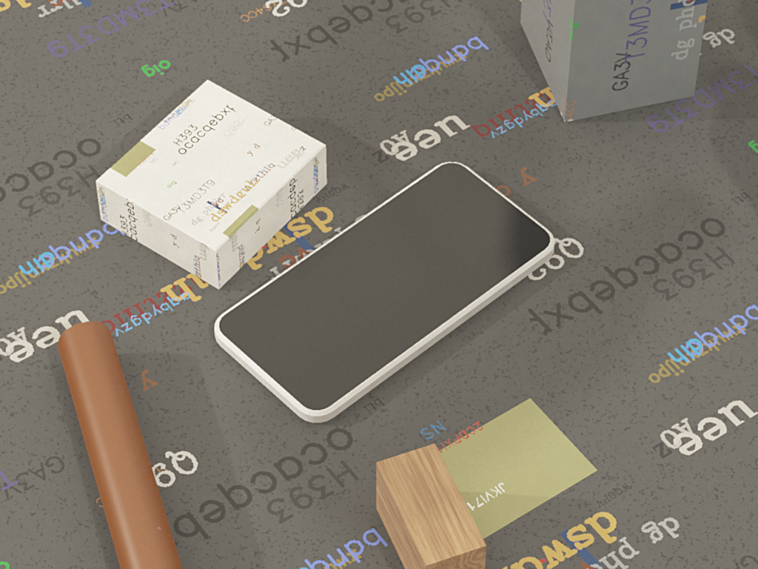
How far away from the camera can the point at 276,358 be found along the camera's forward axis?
111.2 cm

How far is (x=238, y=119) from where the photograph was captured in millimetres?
1179

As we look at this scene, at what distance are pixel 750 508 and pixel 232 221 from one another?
0.892 ft

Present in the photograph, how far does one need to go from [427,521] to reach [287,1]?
1.173 feet

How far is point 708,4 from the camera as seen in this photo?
127.2 cm

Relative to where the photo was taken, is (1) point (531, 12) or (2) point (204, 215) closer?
(2) point (204, 215)

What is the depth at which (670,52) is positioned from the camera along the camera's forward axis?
1.20 meters

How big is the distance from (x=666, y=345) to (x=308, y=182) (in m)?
0.19

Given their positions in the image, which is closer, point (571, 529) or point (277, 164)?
point (571, 529)

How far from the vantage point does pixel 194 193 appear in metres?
1.15

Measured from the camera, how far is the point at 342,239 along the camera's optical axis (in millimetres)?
1157

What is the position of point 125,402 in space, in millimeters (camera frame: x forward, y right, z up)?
(1079, -112, -52)

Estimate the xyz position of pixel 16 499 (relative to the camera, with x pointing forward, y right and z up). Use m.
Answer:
(1.072, -0.159, -0.094)

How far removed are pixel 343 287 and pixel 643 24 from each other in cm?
19.6

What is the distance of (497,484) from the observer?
3.535ft

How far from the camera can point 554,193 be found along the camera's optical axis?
3.896 feet

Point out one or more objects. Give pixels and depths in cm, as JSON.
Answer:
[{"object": "box", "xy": [212, 183], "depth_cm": 115.2}]
